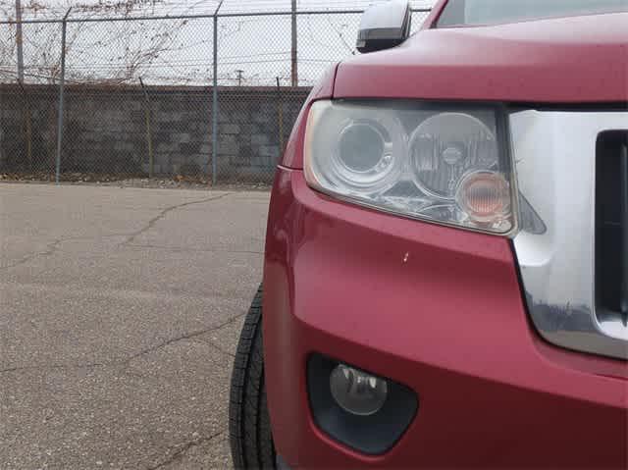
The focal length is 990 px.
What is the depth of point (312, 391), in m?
1.74
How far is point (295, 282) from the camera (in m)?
1.78
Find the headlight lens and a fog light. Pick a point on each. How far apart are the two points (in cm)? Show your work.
Headlight lens: at (414, 160), depth ≈ 181.5 cm
Fog light: at (357, 391), depth ≈ 172.9 cm
Gap across the image ≈ 42.2 cm
Depth gap = 181.5 − 172.9 = 8.6 cm
Straight-line distance = √(gap across the image² + depth gap²) = √(42.2² + 8.6²) = 43.1 cm
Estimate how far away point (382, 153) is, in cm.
183.8
